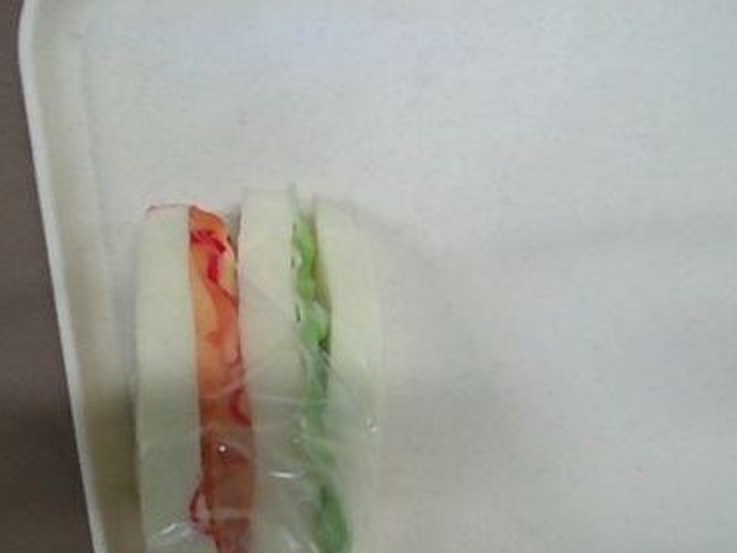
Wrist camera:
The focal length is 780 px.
Input: Under 50 cm from the camera, the point at x=649, y=193?
Output: yes
Input: Under 9 cm from the camera, the sandwich located at x=255, y=471?
Output: no
Input: Under 45 cm from the camera, the point at x=369, y=109?
Output: yes
Input: Under 30 cm from the camera, the point at x=11, y=101?
Output: yes
Input: Under 7 cm from the camera, the point at x=227, y=279?
Output: no
Input: Under 30 cm from the camera, the point at x=173, y=305?
Output: yes
Input: Give me the depth of the point at x=555, y=89.
Output: 19.9 cm
